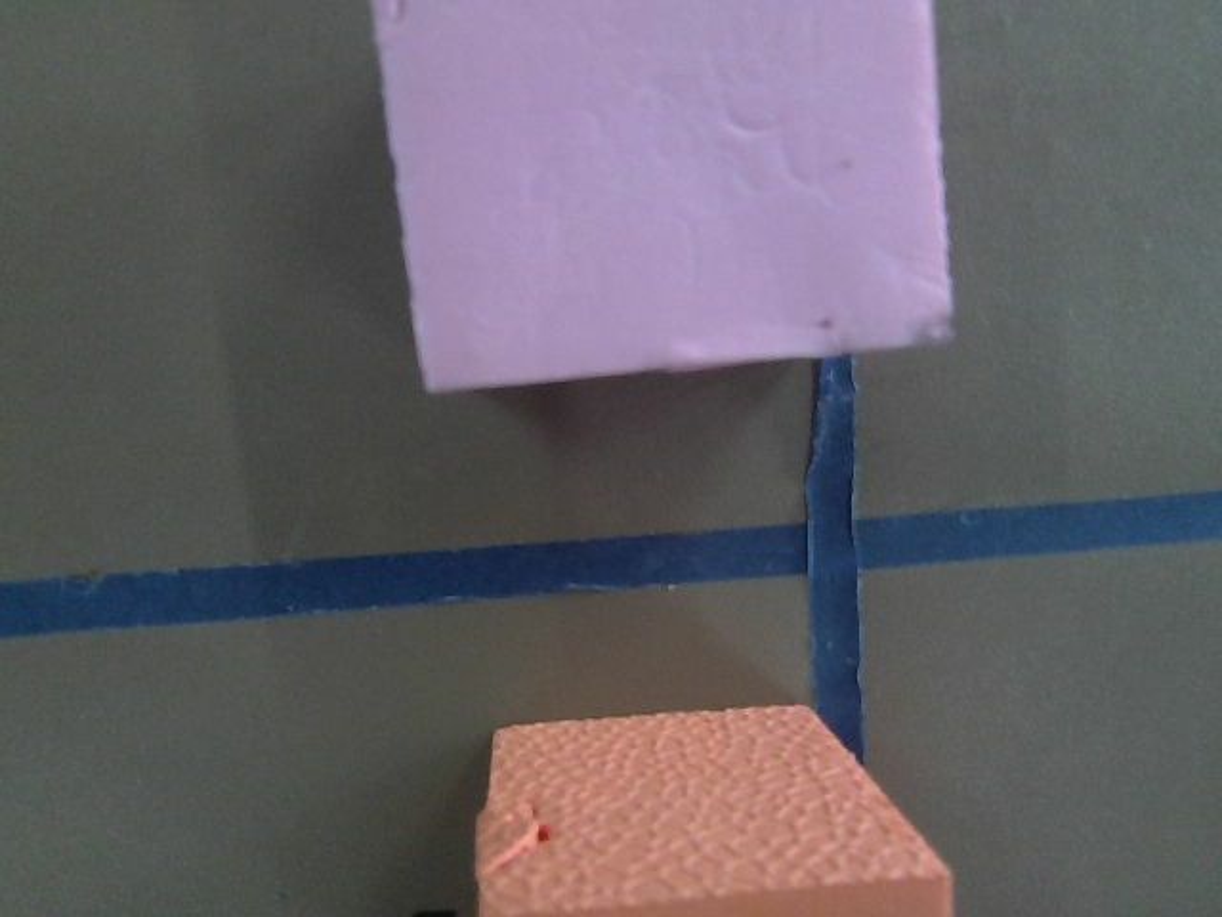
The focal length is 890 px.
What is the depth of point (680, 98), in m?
0.098
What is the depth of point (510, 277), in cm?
9.9
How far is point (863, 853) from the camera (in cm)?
11.4
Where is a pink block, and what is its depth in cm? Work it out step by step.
Pixel: (646, 182)
Opposite edges: (400, 196), (937, 161)
Apparent span = √((937 - 400)² + (196 - 161)²) = 538 px
Actual span ≈ 6.1 cm
Depth = focal length × actual span / apparent span = 890 × 6.1 / 538 = 10.1 cm
